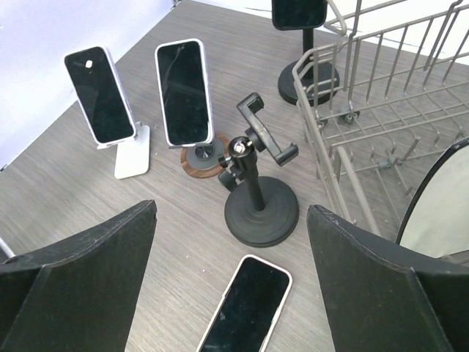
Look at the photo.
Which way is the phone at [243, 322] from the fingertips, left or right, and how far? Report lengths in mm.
I'd say 13 millimetres to the right.

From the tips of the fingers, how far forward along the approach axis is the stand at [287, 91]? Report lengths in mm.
373 millimetres.

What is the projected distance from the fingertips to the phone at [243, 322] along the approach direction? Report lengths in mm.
8 millimetres.

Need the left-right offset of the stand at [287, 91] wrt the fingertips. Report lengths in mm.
I'd say 96 millimetres to the right.

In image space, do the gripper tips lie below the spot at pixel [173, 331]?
No.

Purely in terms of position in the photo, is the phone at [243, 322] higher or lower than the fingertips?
In the photo, the phone at [243, 322] appears lower than the fingertips.

